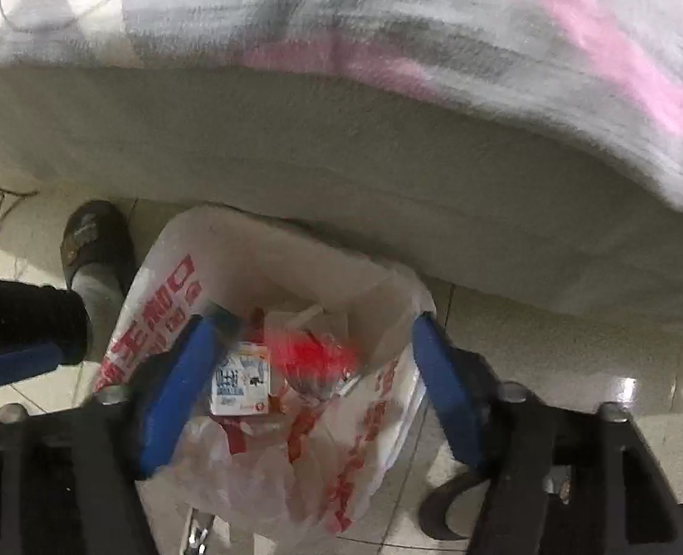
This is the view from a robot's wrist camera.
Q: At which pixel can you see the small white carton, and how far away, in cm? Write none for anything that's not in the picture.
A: (241, 379), 39.3 cm
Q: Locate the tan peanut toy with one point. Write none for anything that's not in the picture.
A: none
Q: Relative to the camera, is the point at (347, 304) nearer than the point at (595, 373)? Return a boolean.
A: True
